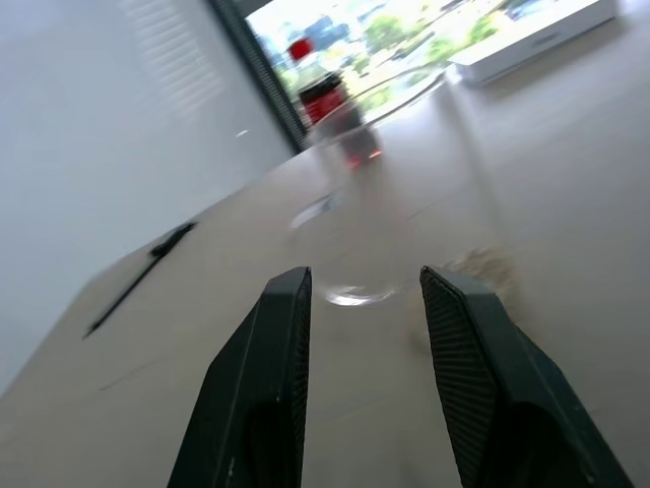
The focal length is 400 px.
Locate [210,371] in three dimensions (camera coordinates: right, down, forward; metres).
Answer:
(-0.020, 0.021, 0.066)

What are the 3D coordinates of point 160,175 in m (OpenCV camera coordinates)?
(-0.353, -0.150, 0.838)

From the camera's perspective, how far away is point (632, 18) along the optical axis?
0.412 m

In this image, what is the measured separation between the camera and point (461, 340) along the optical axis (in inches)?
2.89

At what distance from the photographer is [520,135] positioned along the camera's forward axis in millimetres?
324

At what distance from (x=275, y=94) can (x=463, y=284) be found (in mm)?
830

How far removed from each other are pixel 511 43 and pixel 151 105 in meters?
0.671

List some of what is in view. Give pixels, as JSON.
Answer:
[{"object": "small clear glass mug", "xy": [350, 218]}]

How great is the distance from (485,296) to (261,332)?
4.3 cm

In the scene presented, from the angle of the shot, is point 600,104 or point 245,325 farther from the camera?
point 600,104

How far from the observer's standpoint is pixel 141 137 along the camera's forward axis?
81.7 cm

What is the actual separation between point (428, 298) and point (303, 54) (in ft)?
1.307

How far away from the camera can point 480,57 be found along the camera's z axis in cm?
47.8

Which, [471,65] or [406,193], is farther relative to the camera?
[471,65]

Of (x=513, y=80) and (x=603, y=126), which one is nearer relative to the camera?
(x=603, y=126)

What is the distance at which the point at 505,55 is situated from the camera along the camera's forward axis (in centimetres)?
47.1

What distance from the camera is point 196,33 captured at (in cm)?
79.6

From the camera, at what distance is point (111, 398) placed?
31.6 cm
